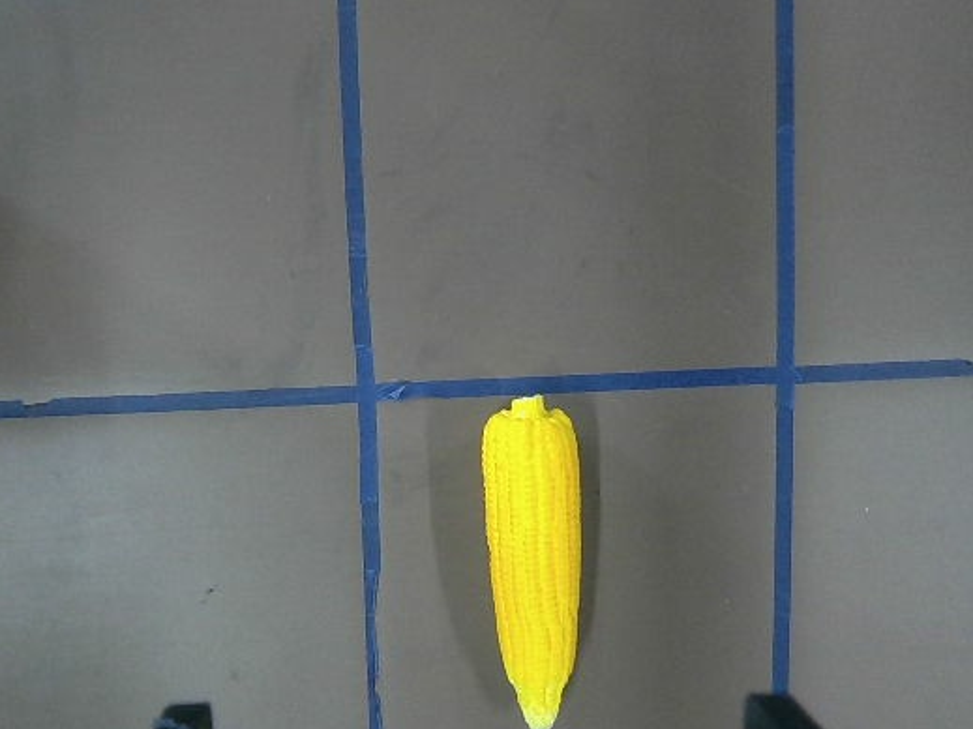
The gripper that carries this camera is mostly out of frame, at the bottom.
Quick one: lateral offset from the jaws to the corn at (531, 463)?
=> right 48 mm
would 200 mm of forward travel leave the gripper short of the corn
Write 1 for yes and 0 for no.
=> 1
